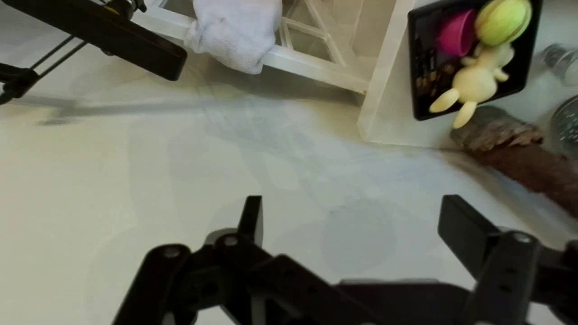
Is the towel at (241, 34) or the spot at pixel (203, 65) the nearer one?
the towel at (241, 34)

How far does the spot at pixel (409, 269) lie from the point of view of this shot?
40.7 centimeters

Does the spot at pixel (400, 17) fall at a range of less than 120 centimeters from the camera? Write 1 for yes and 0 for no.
1

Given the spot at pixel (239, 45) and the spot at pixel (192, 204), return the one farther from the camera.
the spot at pixel (239, 45)

